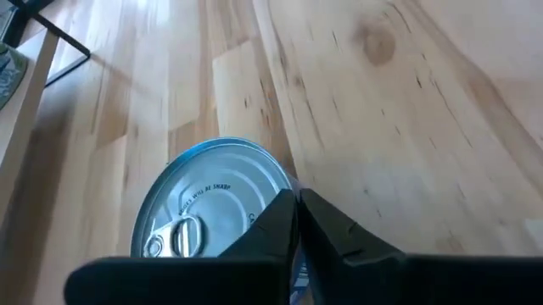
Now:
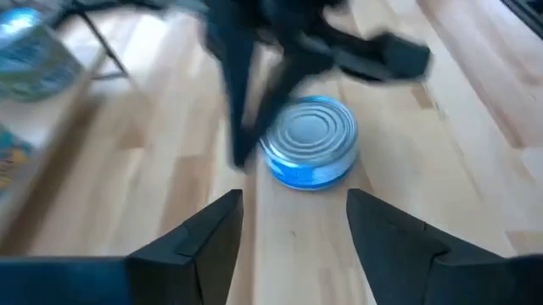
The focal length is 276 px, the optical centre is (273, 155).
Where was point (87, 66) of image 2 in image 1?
[35, 58]
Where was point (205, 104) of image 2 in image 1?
[187, 51]
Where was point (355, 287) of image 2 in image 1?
hidden
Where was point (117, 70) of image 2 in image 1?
[81, 54]
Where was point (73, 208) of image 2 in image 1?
[68, 235]
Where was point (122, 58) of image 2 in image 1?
[83, 39]
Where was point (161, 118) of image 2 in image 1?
[139, 89]
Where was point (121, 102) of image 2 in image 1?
[93, 89]
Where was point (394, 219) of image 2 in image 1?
on the gripper
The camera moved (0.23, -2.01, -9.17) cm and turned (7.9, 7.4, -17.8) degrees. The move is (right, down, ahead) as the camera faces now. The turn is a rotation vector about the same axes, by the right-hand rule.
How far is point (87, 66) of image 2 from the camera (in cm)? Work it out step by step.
Match in image 1: (35, 58)
Lens distortion: small
Without the rotation = (35, 58) rotated by (-7.9, -7.4, 17.8) degrees = (23, 13)
Shift in x = 23 - 87 = -64 px
Pixels from centre = 23 - 273 = -250 px
Depth = (focal length * move right - pixels from centre * move ahead) / shift = (276 * 0.23 - (-250) * (-9.17)) / (-64) = (63.48 - 2292.5) / (-64) = -2229.02 / (-64) = 34.8 cm
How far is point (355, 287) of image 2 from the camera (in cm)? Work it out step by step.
Match in image 1: hidden, so can't triangulate
Depth: about 18.8 cm
